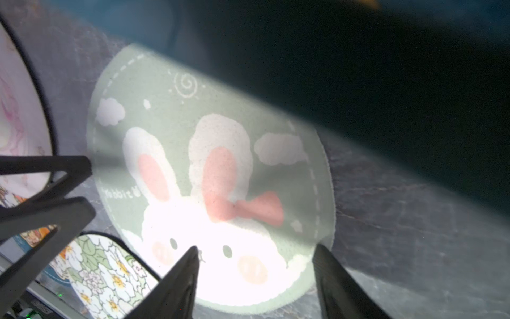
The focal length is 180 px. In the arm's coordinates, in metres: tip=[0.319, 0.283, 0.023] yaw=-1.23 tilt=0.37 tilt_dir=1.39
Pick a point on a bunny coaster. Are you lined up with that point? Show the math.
Bunny coaster: pixel (211, 171)
Where the gripper would land: (261, 243)
Error right in the picture ≈ -0.031 m
Error up in the picture ≈ 0.039 m
Picture right, in the arm's axes = (cos(yaw), sin(yaw)) = (cos(-1.23), sin(-1.23)) = (0.334, -0.942)
Picture up, in the arm's axes = (-sin(yaw), cos(yaw)) = (0.942, 0.334)
Move = error right * picture right + error up * picture up = -0.031 * (0.334, -0.942) + 0.039 * (0.942, 0.334) = (0.026, 0.042) m
Target = tip + move = (0.319, 0.283) + (0.026, 0.042) = (0.345, 0.325) m
Distance to move = sqrt(0.026^2 + 0.042^2) = 0.049 m
Lined up (within 0.02 m)? 0.049 >= 0.02, so no
